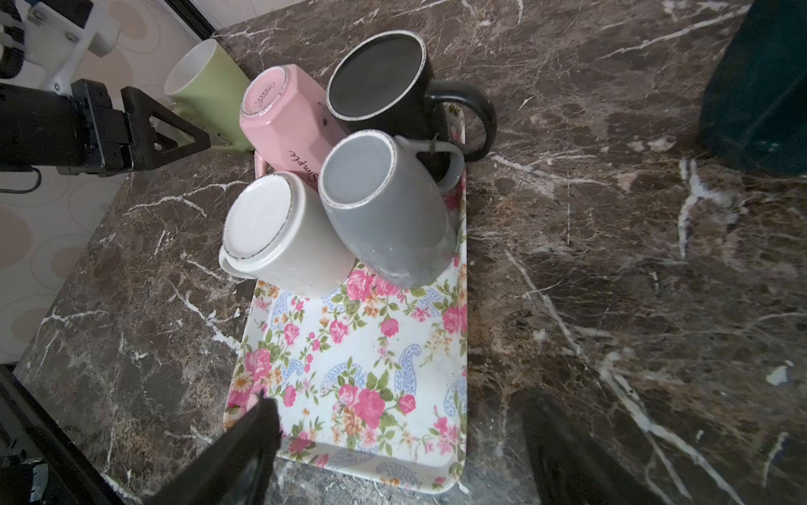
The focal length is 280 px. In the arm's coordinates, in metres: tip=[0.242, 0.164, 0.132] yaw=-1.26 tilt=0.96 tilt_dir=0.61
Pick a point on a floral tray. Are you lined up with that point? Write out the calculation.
Floral tray: pixel (371, 371)
Going straight down, the gripper lands at: (462, 400)
Error right in the image ≈ -0.074 m
Error up in the image ≈ 0.018 m
Image right, in the arm's axes = (cos(yaw), sin(yaw)) = (cos(-1.26), sin(-1.26)) = (0.306, -0.952)
Image up, in the arm's axes = (-sin(yaw), cos(yaw)) = (0.952, 0.306)
Move = error right · image right + error up · image up = -0.074 · (0.306, -0.952) + 0.018 · (0.952, 0.306) = (-0.006, 0.076) m
New position = tip + move = (0.242, 0.164) + (-0.006, 0.076) = (0.236, 0.240) m
Length of the move = √((-0.006)² + 0.076²) = 0.076 m
Lined up (within 0.02 m)? 0.076 ≥ 0.02, so no
